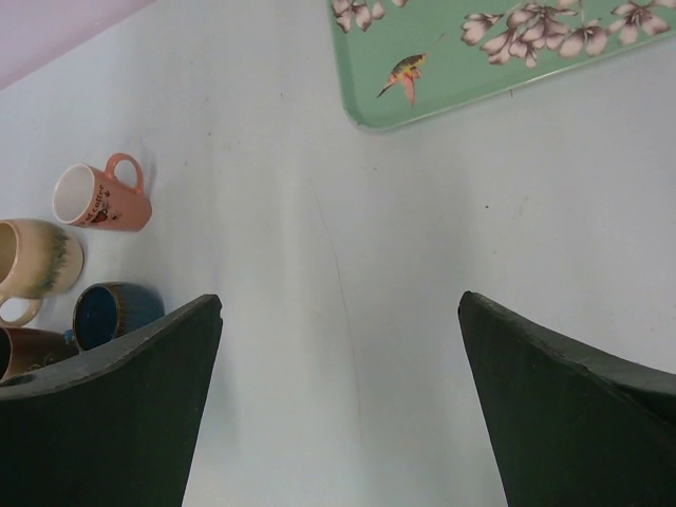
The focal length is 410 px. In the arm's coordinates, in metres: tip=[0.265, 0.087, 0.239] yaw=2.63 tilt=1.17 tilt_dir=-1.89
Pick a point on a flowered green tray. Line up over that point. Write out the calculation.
Flowered green tray: at (416, 58)
Spot straight below the gripper: (455, 333)
Gap right in the image ~ -0.014 m
Gap up in the image ~ 0.263 m
Image right, in the arm's axes = (cos(yaw), sin(yaw)) = (cos(2.63), sin(2.63)) = (-0.872, 0.490)
Image up, in the arm's axes = (-sin(yaw), cos(yaw)) = (-0.490, -0.872)
Move = gap right * image right + gap up * image up = -0.014 * (-0.872, 0.490) + 0.263 * (-0.490, -0.872) = (-0.117, -0.236) m
New position = tip + move = (0.265, 0.087) + (-0.117, -0.236) = (0.148, -0.149) m
Length of the move = sqrt((-0.117)**2 + (-0.236)**2) = 0.263 m
Lined up before moving (within 0.02 m)? 0.263 >= 0.02, so no
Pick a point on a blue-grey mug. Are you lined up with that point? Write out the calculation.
Blue-grey mug: at (107, 300)
Spot straight below the gripper: (455, 333)
Gap right in the image ~ -0.383 m
Gap up in the image ~ 0.045 m
Image right, in the arm's axes = (cos(yaw), sin(yaw)) = (cos(2.63), sin(2.63)) = (-0.872, 0.490)
Image up, in the arm's axes = (-sin(yaw), cos(yaw)) = (-0.490, -0.872)
Move = gap right * image right + gap up * image up = -0.383 * (-0.872, 0.490) + 0.045 * (-0.490, -0.872) = (0.312, -0.227) m
New position = tip + move = (0.265, 0.087) + (0.312, -0.227) = (0.577, -0.140) m
Length of the move = sqrt(0.312**2 + (-0.227)**2) = 0.386 m
Lined up (within 0.02 m)? 0.386 >= 0.02, so no
